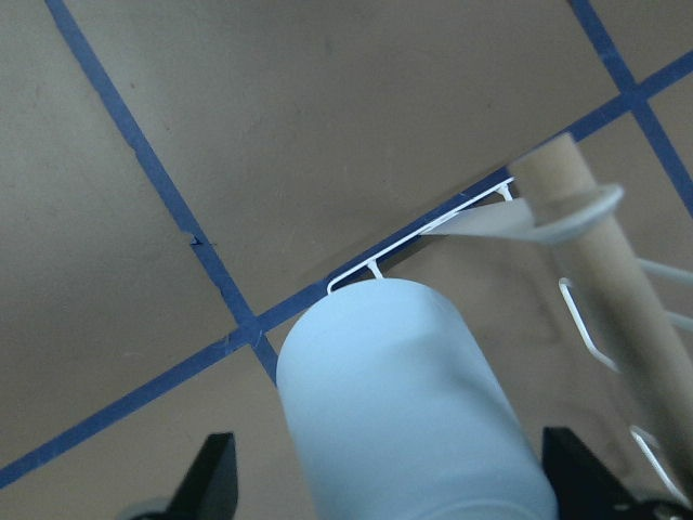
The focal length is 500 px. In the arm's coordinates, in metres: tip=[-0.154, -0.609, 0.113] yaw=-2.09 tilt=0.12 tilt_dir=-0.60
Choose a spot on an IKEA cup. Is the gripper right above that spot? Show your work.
IKEA cup: at (410, 423)
Spot straight below the gripper: (386, 442)
Offset right in the image ≈ 0.004 m
Offset up in the image ≈ 0.017 m
Image right, in the arm's axes = (cos(yaw), sin(yaw)) = (cos(-2.09), sin(-2.09)) = (-0.496, -0.868)
Image up, in the arm's axes = (-sin(yaw), cos(yaw)) = (0.868, -0.496)
Move = offset right × image right + offset up × image up = 0.004 × (-0.496, -0.868) + 0.017 × (0.868, -0.496) = (0.013, -0.012) m
Goal = tip + move = (-0.154, -0.609) + (0.013, -0.012) = (-0.141, -0.621) m
Length of the move = √(0.013² + (-0.012)²) = 0.018 m
Lined up (within 0.02 m)? 0.018 < 0.02, so yes
